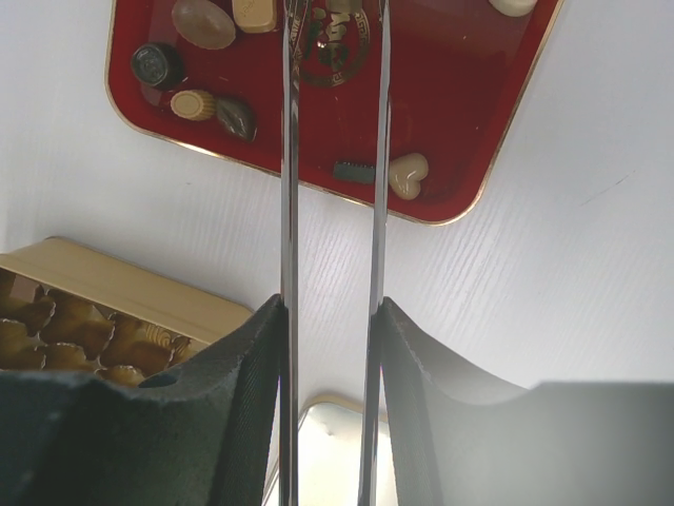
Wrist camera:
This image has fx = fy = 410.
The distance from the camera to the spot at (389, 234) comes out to 28 centimeters.
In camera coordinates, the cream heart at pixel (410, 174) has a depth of 25 centimeters.
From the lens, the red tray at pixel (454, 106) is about 25 centimeters away.
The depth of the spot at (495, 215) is 27 centimeters.
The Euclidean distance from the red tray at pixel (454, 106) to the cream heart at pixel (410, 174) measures 5 centimeters.
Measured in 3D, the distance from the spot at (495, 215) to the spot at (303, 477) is 26 centimeters.
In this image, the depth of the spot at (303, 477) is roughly 35 centimeters.
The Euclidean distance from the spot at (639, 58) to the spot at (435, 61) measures 12 centimeters.
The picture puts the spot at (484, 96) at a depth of 25 centimeters.
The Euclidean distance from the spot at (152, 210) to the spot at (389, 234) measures 17 centimeters.
